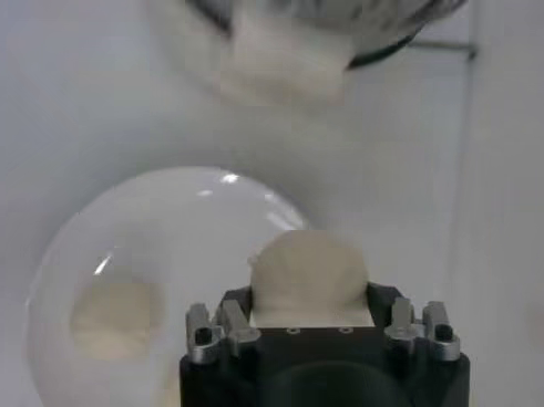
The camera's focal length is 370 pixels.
The z-distance from the camera to the spot at (533, 66) is 44.8 centimeters.
The camera sees the spot at (432, 77) at a depth of 50.5 centimeters.
The spot at (423, 239) lies at a distance from the spot at (533, 66) of about 26.2 centimeters.
The z-distance from the camera to the spot at (153, 91) is 39.6 centimeters.
The range from the camera to the spot at (421, 141) is 49.7 centimeters.
